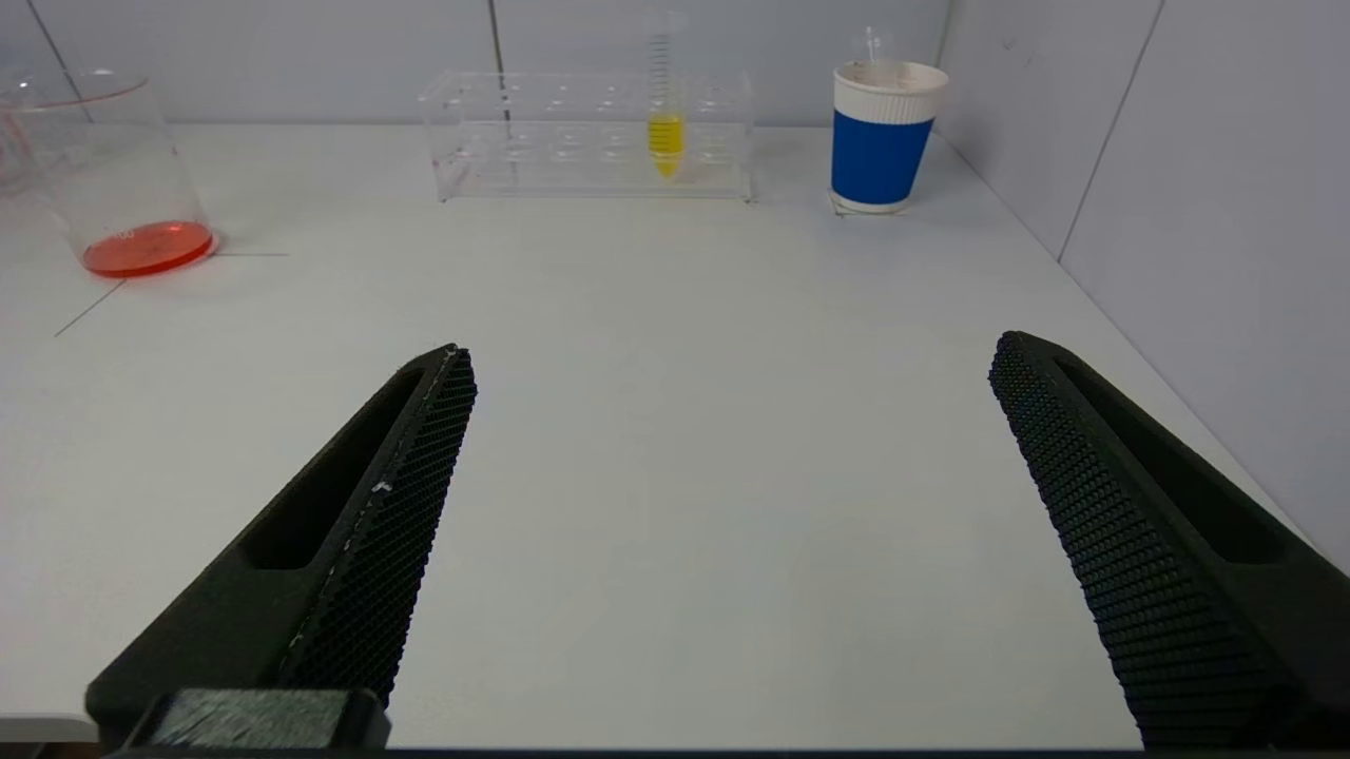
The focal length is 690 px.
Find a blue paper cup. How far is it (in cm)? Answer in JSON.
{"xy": [888, 91], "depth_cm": 44.1}
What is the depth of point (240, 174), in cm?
55.7
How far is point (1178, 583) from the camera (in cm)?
7.6
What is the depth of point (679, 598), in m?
0.247
